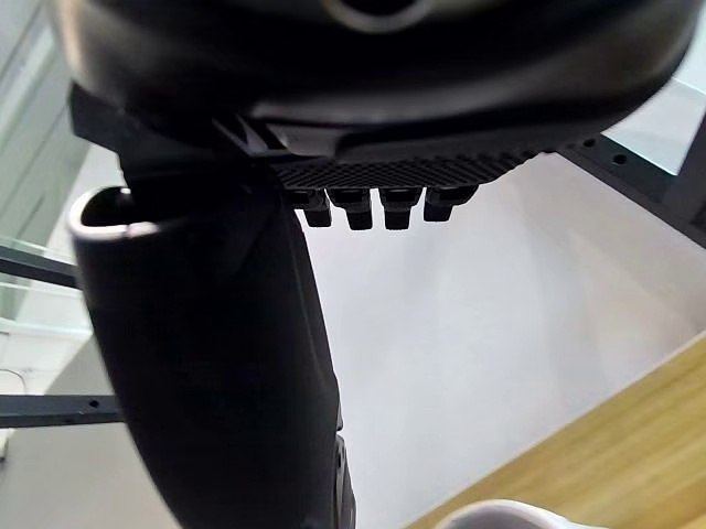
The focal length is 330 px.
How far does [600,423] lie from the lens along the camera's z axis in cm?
18.5

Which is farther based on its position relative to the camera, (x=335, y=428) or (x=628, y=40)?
(x=335, y=428)

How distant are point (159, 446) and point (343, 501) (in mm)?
58

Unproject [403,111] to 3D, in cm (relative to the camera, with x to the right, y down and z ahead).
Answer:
(0.6, -2.3, 4.8)

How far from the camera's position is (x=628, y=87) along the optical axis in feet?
0.154

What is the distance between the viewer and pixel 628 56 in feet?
0.142

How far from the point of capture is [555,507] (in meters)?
0.184

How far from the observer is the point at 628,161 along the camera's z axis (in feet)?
0.836

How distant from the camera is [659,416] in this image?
0.175 meters

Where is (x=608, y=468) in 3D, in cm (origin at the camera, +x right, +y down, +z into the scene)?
(13.5, 10.9, 17.9)

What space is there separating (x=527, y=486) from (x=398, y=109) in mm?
224

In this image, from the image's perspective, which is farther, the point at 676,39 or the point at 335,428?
the point at 335,428

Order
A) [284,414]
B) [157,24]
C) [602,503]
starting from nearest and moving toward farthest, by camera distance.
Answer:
[157,24], [284,414], [602,503]

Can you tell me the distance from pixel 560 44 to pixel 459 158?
0.024m

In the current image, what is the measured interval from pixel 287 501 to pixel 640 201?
0.302m

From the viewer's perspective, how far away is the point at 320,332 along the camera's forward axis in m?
0.071

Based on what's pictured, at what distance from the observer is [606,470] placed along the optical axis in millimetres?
179

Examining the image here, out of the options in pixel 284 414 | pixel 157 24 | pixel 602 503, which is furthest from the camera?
pixel 602 503

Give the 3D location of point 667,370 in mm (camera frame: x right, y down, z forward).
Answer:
(165, 55, 177)

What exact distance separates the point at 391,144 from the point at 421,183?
2.5 centimetres

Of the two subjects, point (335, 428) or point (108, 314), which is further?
point (335, 428)

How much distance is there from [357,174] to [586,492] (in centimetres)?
21.9

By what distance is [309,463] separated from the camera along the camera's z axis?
6.7cm
